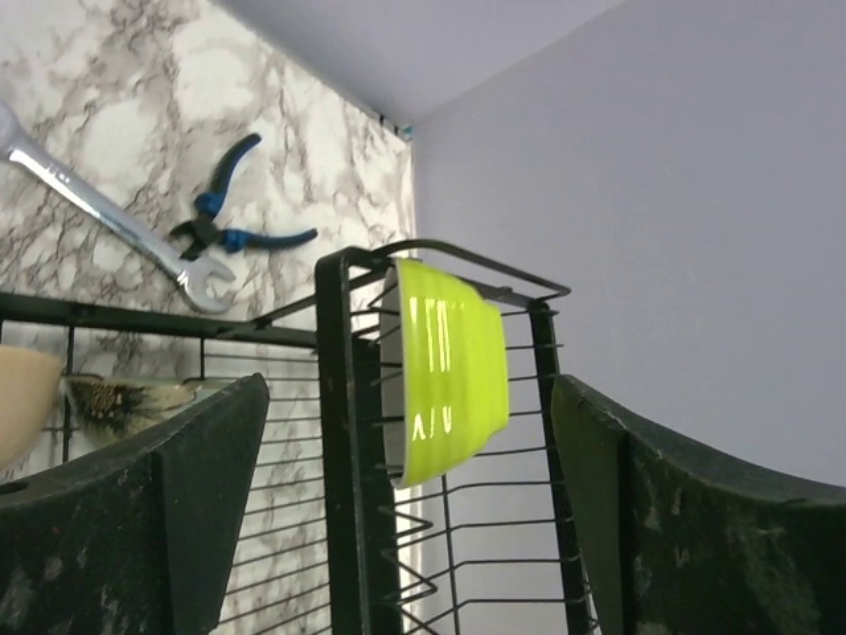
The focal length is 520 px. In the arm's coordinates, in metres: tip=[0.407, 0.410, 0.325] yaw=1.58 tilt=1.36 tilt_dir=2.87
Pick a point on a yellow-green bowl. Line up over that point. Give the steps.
Yellow-green bowl: pixel (451, 396)
Going straight down, the gripper lands at: (39, 456)
Error right in the picture ≈ 0.054 m
Error up in the picture ≈ 0.010 m
Picture right, in the arm's axes = (cos(yaw), sin(yaw)) = (cos(1.58), sin(1.58)) = (-0.009, 1.000)
Picture up, in the arm's axes = (-sin(yaw), cos(yaw)) = (-1.000, -0.009)
Move = error right × picture right + error up × picture up = 0.054 × (-0.009, 1.000) + 0.010 × (-1.000, -0.009) = (-0.010, 0.054) m
New position = tip + move = (0.407, 0.410) + (-0.010, 0.054) = (0.397, 0.464) m
Length of the move = √((-0.010)² + 0.054²) = 0.055 m
Already lined up (within 0.02 m)? 0.055 ≥ 0.02, so no
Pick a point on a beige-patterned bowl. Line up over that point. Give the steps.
Beige-patterned bowl: pixel (31, 373)
Going straight down, the gripper lands at: (39, 456)
Error right in the picture ≈ -0.042 m
Error up in the picture ≈ 0.027 m
Picture right, in the arm's axes = (cos(yaw), sin(yaw)) = (cos(1.58), sin(1.58)) = (-0.009, 1.000)
Picture up, in the arm's axes = (-sin(yaw), cos(yaw)) = (-1.000, -0.009)
Move = error right × picture right + error up × picture up = -0.042 × (-0.009, 1.000) + 0.027 × (-1.000, -0.009) = (-0.027, -0.042) m
New position = tip + move = (0.407, 0.410) + (-0.027, -0.042) = (0.380, 0.368) m
Length of the move = √((-0.027)² + (-0.042)²) = 0.050 m
Already lined up (within 0.02 m)? 0.050 ≥ 0.02, so no
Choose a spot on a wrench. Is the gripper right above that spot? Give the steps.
Wrench: pixel (24, 151)
Going straight down, the gripper lands at: (39, 456)
Error right in the picture ≈ -0.053 m
Error up in the picture ≈ 0.197 m
Picture right, in the arm's axes = (cos(yaw), sin(yaw)) = (cos(1.58), sin(1.58)) = (-0.009, 1.000)
Picture up, in the arm's axes = (-sin(yaw), cos(yaw)) = (-1.000, -0.009)
Move = error right × picture right + error up × picture up = -0.053 × (-0.009, 1.000) + 0.197 × (-1.000, -0.009) = (-0.197, -0.055) m
New position = tip + move = (0.407, 0.410) + (-0.197, -0.055) = (0.210, 0.355) m
Length of the move = √((-0.197)² + (-0.055)²) = 0.205 m
Lined up (within 0.02 m)? 0.205 ≥ 0.02, so no
